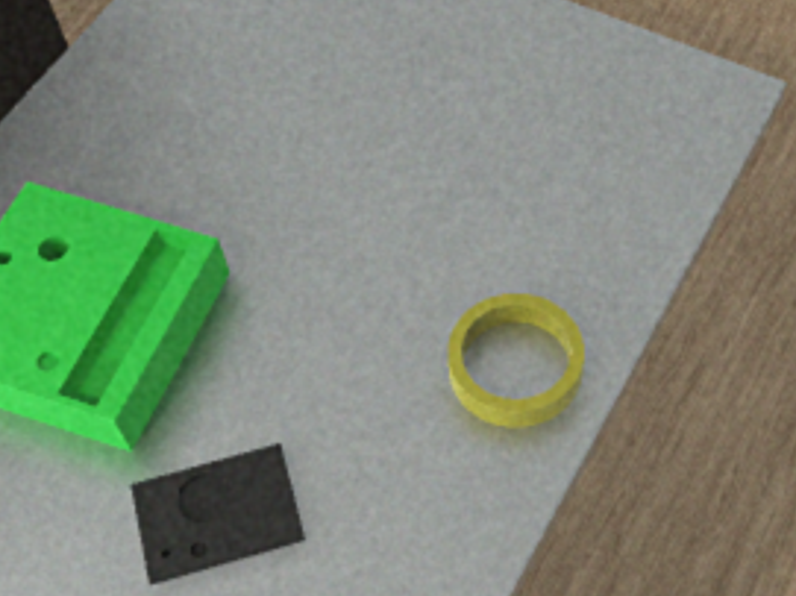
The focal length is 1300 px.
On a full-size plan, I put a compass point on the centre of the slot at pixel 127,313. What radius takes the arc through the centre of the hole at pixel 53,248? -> 3.2 inches
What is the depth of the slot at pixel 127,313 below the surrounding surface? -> 0.7 inches
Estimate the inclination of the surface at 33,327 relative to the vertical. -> 90°
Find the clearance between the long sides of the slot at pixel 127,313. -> 1.2 inches
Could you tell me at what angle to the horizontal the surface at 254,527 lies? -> 0°
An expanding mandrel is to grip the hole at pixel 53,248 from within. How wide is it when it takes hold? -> 0.8 inches
